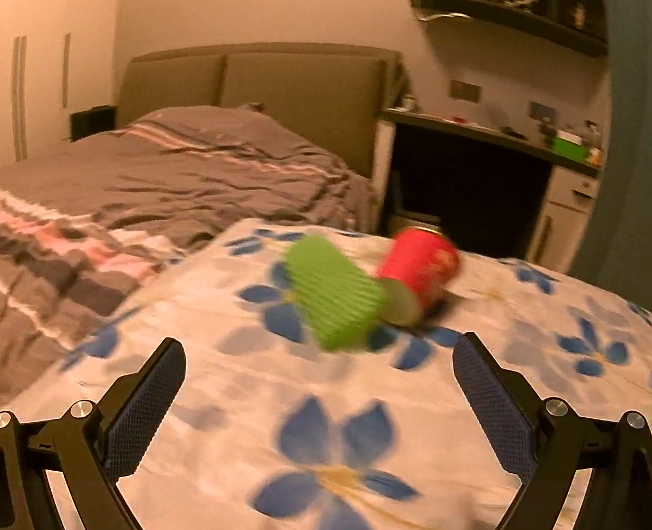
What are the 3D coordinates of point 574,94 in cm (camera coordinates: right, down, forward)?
(137.4, -90.7, 125.0)

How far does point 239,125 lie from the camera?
1.385 m

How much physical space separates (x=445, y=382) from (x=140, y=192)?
0.994 m

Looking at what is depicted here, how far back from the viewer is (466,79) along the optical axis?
1.438 meters

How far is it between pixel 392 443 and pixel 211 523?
0.116 meters

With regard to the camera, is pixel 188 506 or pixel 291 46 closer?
pixel 188 506

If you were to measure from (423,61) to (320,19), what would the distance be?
24.26 inches

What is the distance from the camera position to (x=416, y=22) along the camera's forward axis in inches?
53.11

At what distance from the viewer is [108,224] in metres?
0.664

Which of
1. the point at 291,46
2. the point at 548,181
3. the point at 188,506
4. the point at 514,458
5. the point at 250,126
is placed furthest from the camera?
the point at 291,46

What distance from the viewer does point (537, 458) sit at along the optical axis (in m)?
0.055

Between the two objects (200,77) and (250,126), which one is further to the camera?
(200,77)

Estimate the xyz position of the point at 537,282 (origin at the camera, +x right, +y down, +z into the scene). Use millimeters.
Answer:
(273, 25, 363)

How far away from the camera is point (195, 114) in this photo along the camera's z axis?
1.427 m

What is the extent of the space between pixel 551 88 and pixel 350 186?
4.283 feet

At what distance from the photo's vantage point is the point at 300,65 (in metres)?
1.448

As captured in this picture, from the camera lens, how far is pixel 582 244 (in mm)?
1037
